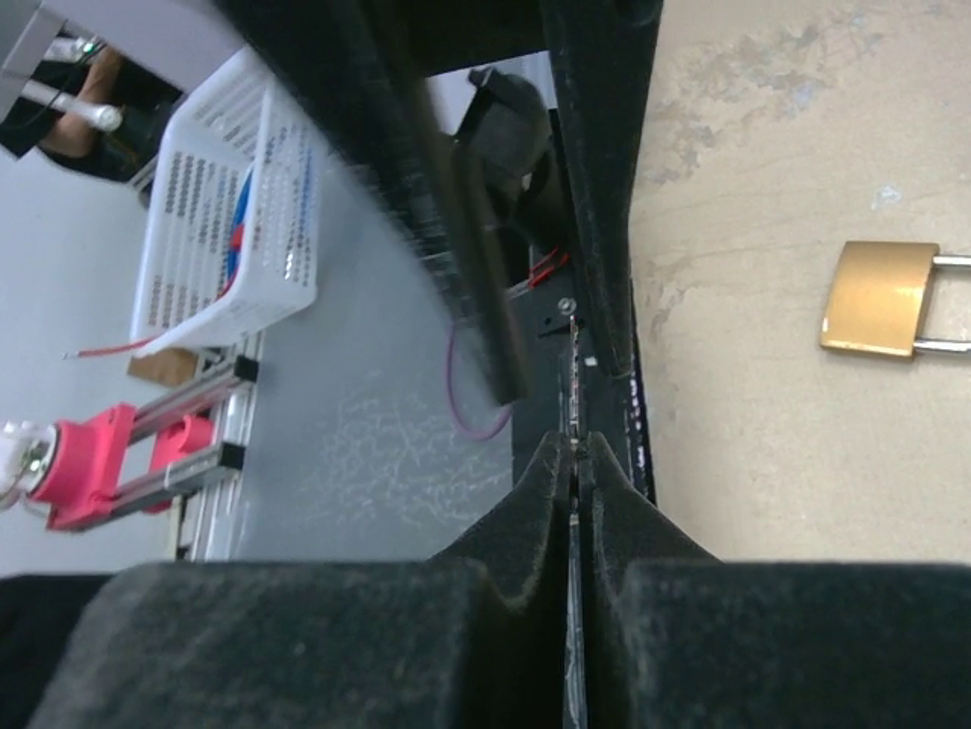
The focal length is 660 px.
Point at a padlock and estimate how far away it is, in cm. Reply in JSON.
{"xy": [880, 289], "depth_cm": 36.3}
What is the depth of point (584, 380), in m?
0.485
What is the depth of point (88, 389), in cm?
231.9
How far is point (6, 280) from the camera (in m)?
2.227
